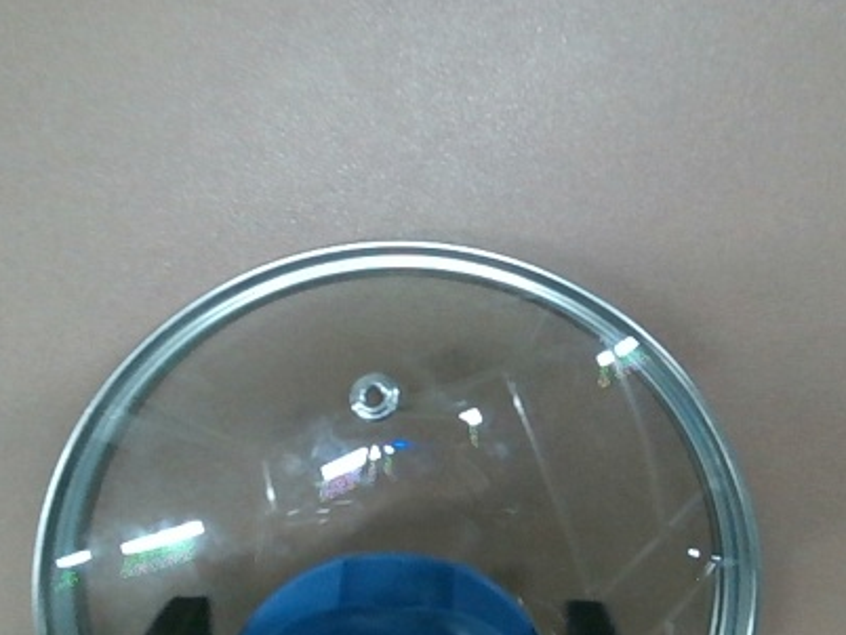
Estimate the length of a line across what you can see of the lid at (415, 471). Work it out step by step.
Real size ~ 15.9 cm
Edges: (63, 454), (742, 487)
Size in pixels = sqrt((742 - 63)**2 + (487 - 454)**2) = 680 px
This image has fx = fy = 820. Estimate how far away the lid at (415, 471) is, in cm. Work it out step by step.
Depth = focal length * real size / size in pixels = 820 * 15.9 / 680 = 19.2 cm
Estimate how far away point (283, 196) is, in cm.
19.2
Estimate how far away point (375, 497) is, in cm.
19.0
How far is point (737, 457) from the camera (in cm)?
19.4
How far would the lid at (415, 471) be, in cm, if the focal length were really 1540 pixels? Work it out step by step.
Depth = focal length * real size / size in pixels = 1540 * 15.9 / 680 = 36.0 cm
